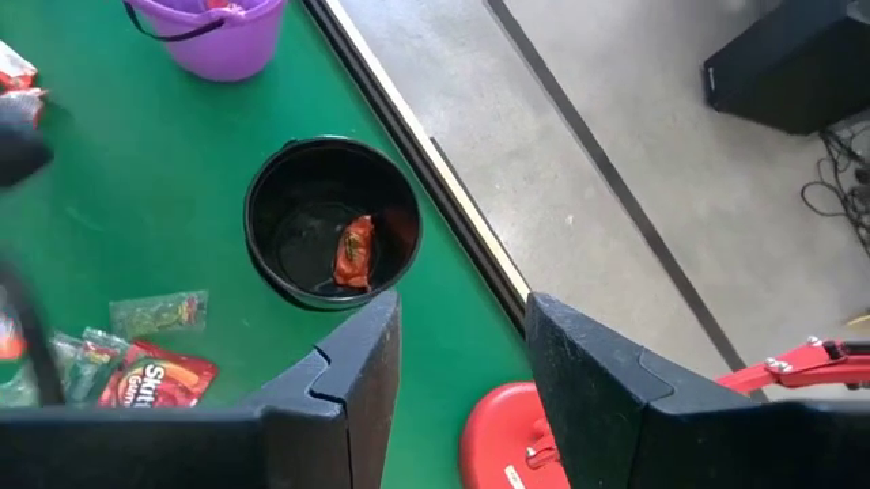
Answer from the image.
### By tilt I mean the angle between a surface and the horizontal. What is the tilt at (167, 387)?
7 degrees

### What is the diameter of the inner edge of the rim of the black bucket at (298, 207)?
13.8 cm

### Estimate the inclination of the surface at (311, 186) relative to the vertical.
10 degrees

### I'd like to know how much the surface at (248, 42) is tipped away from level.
78 degrees

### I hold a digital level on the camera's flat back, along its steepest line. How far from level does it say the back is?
23 degrees

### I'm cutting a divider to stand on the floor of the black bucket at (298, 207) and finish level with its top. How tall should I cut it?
11.2 cm

